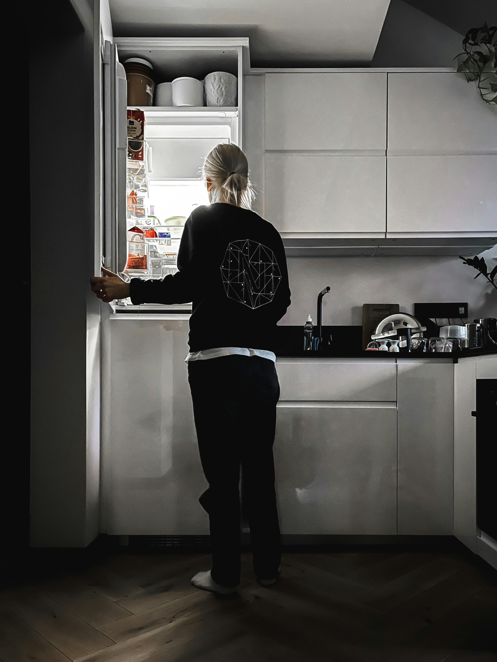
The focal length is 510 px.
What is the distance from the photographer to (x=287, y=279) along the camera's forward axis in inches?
61.9

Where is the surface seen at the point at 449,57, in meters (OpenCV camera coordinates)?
(1.16, -1.57, 2.91)

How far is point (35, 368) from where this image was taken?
1.90m

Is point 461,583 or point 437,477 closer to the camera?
point 461,583

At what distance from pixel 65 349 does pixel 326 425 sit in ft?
3.44

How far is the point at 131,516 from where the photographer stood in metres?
1.98

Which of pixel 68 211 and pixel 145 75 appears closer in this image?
pixel 68 211

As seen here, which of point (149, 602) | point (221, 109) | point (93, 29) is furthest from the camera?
point (221, 109)

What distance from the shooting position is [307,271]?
2.79 meters

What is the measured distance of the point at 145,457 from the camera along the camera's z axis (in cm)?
200

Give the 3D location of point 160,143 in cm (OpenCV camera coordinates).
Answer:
(-45, -97, 261)

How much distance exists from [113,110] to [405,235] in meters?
1.47

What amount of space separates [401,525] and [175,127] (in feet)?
6.91

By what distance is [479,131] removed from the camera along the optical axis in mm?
2508

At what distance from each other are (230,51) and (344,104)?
0.61 meters

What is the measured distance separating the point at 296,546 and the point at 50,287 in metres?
1.39

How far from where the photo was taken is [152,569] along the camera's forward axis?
5.93ft

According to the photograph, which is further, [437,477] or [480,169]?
[480,169]

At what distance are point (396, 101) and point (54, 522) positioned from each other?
2430mm

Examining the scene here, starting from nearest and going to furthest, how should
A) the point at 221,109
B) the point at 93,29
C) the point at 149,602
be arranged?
the point at 149,602
the point at 93,29
the point at 221,109

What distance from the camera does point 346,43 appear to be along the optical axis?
2443 millimetres

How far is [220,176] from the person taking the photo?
158cm

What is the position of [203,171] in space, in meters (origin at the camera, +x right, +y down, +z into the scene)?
(-0.14, -0.51, 1.61)
